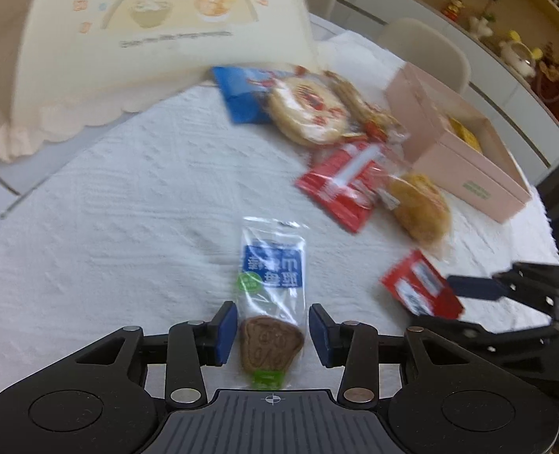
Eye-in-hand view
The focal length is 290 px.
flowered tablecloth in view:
0
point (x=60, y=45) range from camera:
17 cm
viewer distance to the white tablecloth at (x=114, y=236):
16 cm
